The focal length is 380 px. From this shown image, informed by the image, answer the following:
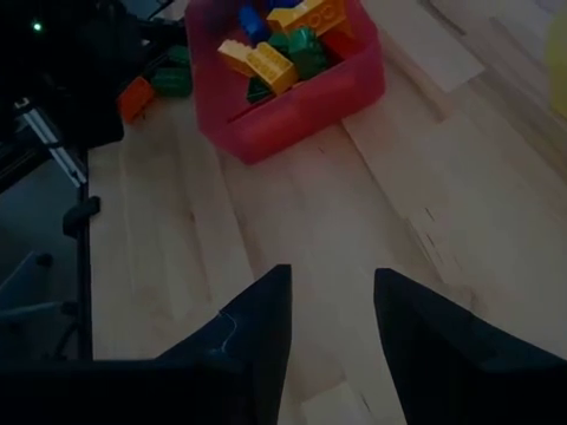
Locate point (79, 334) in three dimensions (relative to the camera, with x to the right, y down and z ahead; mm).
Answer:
(-218, 131, 418)

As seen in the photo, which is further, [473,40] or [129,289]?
[129,289]

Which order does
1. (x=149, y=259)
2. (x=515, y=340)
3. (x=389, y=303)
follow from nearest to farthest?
(x=515, y=340), (x=389, y=303), (x=149, y=259)

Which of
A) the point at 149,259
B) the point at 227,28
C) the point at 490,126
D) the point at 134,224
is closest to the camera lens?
the point at 490,126

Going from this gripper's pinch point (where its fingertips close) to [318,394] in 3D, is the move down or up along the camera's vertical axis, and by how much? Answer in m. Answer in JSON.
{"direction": "down", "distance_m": 0.115}

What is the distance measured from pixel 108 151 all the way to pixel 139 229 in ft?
0.57

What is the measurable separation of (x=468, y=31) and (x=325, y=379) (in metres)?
0.34

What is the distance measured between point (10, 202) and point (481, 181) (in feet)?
8.98

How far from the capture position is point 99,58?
0.40 meters

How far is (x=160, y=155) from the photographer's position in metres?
0.50

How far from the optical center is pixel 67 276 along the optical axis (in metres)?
1.78

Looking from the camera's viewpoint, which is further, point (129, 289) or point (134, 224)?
point (134, 224)

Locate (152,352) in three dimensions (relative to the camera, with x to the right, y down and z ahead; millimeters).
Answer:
(-122, 131, 364)

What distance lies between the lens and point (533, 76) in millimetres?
312

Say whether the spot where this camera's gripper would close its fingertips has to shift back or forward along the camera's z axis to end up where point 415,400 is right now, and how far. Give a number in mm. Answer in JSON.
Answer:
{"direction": "back", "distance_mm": 31}

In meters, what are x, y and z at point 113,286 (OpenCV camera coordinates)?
(-0.186, 0.081, 0.429)

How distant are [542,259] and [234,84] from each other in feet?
1.23

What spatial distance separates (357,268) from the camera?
1.014ft

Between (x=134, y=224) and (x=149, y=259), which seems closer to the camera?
(x=149, y=259)

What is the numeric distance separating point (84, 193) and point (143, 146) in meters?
0.10

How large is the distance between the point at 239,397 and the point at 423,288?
53 millimetres

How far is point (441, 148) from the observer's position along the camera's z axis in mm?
322

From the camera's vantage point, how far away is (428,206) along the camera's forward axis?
1.001ft

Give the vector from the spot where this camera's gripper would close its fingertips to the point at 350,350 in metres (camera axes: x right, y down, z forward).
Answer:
(0.034, 0.084, 0.175)

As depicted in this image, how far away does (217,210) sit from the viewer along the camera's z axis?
40.8 cm

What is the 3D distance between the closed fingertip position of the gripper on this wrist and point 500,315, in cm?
19.7

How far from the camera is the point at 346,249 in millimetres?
321
